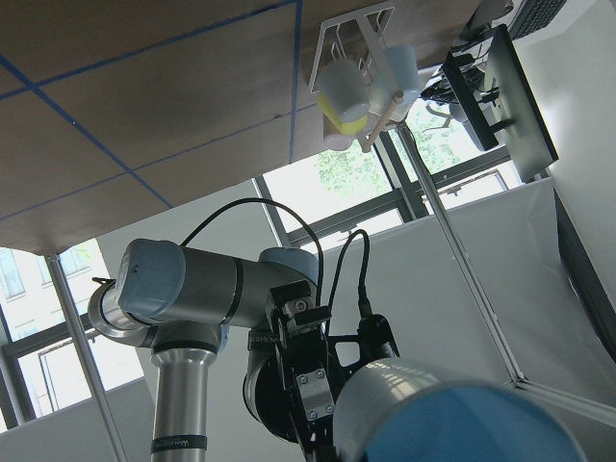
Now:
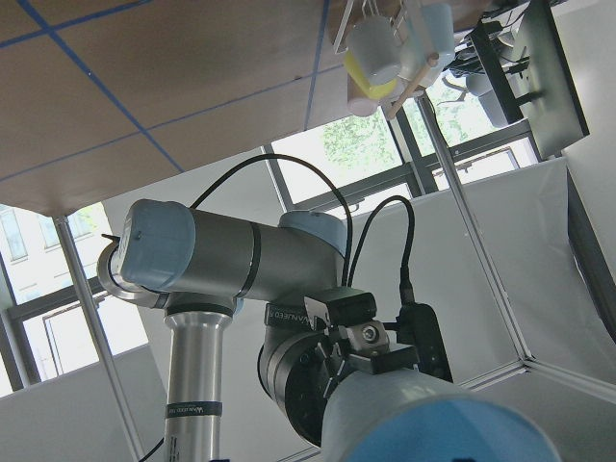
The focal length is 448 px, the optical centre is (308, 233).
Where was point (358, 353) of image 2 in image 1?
moved
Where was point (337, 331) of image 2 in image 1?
moved
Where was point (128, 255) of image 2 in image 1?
moved
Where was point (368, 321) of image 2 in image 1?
moved
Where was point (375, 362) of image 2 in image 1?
moved
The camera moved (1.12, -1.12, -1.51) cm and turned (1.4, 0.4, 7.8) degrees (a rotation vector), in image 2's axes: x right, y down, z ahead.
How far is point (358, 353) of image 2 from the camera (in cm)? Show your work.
Match in image 1: it moved, so can't triangulate
Depth ≈ 28.7 cm
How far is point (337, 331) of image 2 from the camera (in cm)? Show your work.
Match in image 1: it moved, so can't triangulate
Depth ≈ 30.9 cm
